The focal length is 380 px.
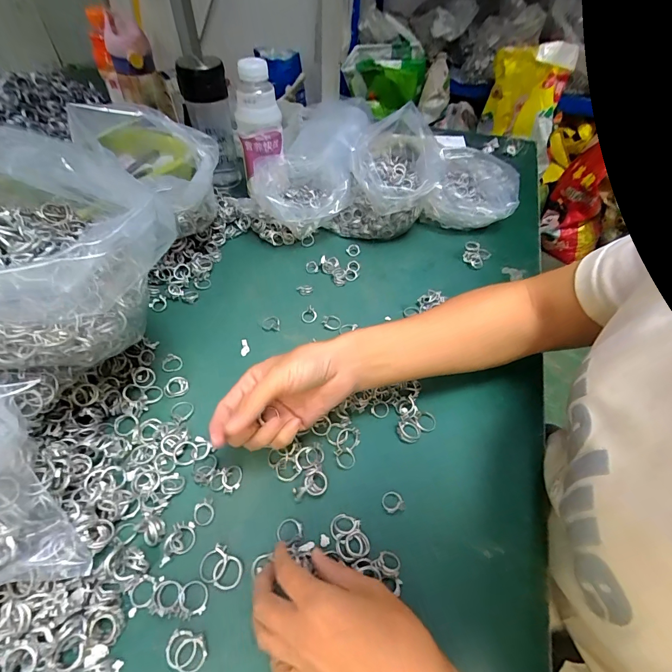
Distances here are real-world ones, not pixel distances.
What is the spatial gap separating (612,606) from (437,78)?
1.676 m

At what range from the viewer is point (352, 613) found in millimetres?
218

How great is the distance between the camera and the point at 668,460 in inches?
7.63

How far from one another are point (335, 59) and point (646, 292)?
0.791 meters

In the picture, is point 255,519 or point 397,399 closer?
point 255,519

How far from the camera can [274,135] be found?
1.871 feet

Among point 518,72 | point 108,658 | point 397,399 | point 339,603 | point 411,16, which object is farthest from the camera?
point 411,16

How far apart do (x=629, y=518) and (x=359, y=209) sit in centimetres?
47.7

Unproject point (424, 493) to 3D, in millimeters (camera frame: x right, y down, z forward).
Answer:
(81, 143, 342)

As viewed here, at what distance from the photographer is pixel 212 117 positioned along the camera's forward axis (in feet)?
2.011

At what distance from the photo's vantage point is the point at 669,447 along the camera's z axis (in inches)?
7.74

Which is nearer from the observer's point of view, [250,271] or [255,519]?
[255,519]

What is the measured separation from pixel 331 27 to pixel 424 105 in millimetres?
765

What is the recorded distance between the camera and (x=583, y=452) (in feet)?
0.786

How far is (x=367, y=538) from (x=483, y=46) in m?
1.873

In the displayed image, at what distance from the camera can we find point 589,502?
0.714 ft

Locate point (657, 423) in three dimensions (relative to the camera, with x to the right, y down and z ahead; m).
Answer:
(0.177, 0.048, 0.207)

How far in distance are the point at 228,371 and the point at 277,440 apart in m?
0.148

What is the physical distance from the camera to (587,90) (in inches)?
56.56

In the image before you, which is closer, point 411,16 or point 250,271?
point 250,271

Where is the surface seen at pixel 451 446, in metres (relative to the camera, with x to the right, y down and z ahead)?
(0.113, 0.109, 0.369)

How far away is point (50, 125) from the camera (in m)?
0.721

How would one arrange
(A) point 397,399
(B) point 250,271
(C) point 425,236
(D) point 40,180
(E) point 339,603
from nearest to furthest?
1. (E) point 339,603
2. (D) point 40,180
3. (A) point 397,399
4. (B) point 250,271
5. (C) point 425,236
